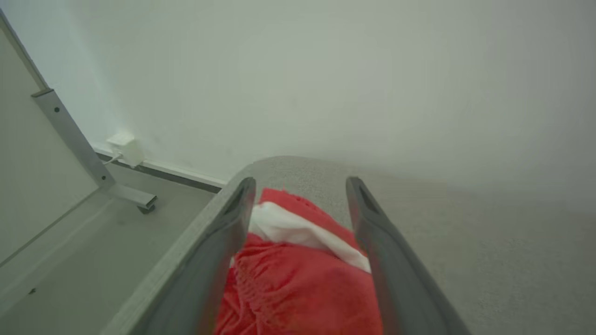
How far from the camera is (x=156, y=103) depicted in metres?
0.548

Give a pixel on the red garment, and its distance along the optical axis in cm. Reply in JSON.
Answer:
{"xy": [298, 279], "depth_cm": 10.6}

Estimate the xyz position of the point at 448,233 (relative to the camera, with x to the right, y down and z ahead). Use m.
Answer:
(0.156, 0.058, 0.230)

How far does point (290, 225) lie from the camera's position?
0.118m

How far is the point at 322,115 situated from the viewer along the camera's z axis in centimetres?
43.0

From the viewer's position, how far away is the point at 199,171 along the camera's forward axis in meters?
0.655

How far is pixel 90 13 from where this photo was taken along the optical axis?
0.451 meters

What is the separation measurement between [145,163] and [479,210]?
85.8 cm

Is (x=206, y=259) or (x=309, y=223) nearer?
(x=206, y=259)

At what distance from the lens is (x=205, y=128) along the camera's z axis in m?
0.544

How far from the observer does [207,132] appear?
0.552 meters

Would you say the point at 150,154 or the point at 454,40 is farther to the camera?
the point at 150,154

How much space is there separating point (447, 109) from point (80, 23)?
2.588 feet

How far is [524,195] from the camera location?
39.9 centimetres

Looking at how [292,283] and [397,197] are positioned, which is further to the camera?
[397,197]

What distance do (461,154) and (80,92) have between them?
3.154 feet

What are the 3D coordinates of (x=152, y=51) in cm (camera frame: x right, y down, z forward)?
(-31.3, -27.1, 46.2)

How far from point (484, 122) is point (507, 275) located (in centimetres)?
26.3
